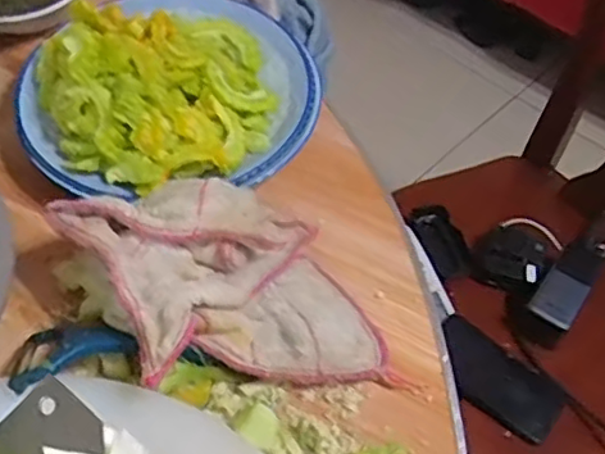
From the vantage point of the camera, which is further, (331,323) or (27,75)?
(27,75)

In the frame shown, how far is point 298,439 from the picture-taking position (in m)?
0.457

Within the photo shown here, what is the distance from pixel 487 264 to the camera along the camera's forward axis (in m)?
0.882

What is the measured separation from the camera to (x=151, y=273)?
1.585 feet

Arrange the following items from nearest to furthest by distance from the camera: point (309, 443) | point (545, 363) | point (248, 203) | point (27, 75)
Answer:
1. point (309, 443)
2. point (248, 203)
3. point (27, 75)
4. point (545, 363)

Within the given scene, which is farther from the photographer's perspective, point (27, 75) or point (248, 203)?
point (27, 75)

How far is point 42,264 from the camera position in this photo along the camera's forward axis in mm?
542

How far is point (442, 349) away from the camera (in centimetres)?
50.1

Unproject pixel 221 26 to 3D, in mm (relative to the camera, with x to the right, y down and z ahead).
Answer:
(-70, -173, 625)

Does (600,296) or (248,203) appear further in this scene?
(600,296)

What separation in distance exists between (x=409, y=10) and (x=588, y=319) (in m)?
1.084

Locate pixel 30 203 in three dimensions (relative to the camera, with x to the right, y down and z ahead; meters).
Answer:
(-0.216, -0.019, 0.579)

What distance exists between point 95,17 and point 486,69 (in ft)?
3.976

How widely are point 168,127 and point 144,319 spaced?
16.4 centimetres

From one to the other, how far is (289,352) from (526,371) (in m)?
0.402

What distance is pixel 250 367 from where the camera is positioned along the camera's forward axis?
470mm

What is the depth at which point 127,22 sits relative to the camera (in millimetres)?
583

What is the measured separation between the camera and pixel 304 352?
48.2 centimetres

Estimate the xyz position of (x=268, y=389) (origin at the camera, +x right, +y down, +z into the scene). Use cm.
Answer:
(-2.2, 10.6, 47.6)

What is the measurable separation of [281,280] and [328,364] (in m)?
0.070

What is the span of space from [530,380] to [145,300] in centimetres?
48.6

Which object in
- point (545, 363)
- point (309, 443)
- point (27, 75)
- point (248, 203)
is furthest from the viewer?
point (545, 363)

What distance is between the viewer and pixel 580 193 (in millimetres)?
951
